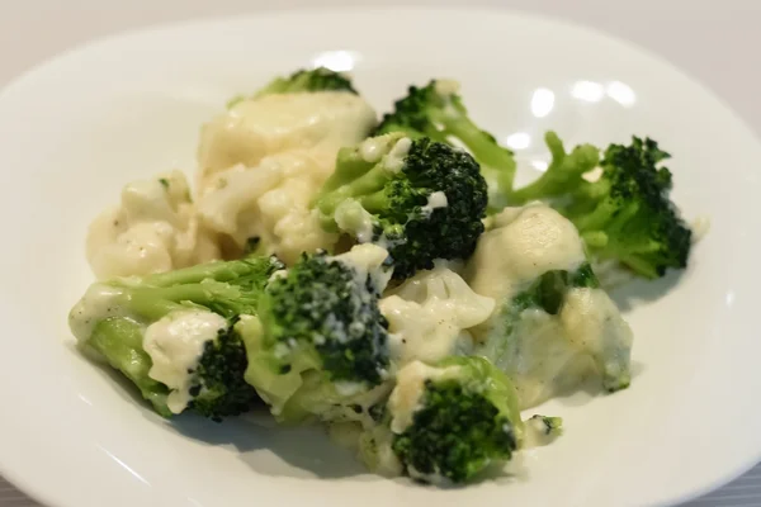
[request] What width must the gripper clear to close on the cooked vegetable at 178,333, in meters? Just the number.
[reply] 0.040
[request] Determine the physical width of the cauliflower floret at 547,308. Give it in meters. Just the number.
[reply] 0.039
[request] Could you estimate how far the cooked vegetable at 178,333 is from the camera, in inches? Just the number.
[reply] 13.0
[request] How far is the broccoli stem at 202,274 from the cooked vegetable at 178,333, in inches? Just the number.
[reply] 1.1
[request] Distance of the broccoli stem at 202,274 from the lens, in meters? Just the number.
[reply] 0.353
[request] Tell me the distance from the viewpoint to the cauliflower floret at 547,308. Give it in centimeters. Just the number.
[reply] 35.9
